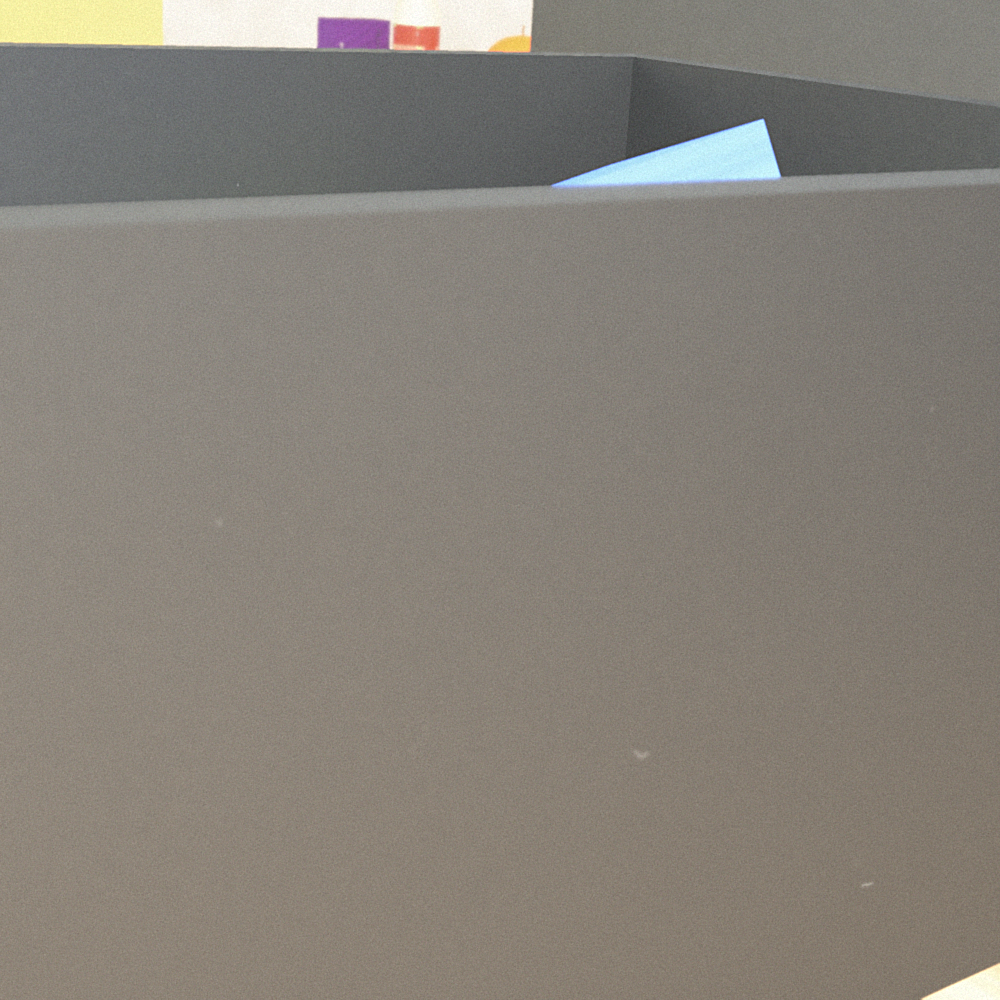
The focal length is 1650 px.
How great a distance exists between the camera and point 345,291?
15.0cm

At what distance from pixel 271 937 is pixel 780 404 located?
0.081 m

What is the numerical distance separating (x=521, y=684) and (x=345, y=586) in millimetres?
27

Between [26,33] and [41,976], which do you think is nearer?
[41,976]

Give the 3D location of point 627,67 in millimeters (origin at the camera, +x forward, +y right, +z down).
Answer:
(400, 31, -105)

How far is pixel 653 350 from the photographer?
0.175 meters

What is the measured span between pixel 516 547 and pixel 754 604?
0.038 metres

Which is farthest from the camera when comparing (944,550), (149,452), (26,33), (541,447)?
(26,33)

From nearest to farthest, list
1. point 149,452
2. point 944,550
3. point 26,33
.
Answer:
point 149,452, point 944,550, point 26,33

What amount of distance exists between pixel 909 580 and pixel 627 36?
52.1 cm

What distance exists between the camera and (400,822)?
0.173 meters

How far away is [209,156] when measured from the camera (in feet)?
1.128

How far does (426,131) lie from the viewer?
0.372 meters

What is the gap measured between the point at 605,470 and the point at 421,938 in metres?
0.055

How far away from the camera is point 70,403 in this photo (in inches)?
5.44

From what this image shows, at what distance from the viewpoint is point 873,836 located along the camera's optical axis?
22.4 cm

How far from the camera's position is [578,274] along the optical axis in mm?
166

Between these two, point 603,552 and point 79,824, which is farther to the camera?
point 603,552

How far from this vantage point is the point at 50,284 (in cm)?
13.4

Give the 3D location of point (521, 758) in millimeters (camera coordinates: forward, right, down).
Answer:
(181, 2, 28)

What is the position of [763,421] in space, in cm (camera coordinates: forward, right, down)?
(18.8, 3.0, -0.9)

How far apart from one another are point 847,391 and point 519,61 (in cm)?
21.0

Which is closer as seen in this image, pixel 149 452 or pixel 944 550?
pixel 149 452
